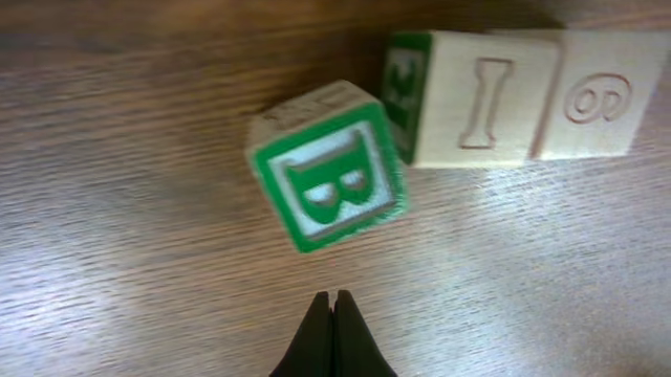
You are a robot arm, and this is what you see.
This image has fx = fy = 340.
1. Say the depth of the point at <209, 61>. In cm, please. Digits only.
8.9
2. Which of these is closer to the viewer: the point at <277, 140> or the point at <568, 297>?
point at <277, 140>
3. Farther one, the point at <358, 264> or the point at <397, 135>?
point at <358, 264>
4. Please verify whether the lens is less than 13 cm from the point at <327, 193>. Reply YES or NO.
YES.
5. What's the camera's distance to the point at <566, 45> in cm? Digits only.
7.5
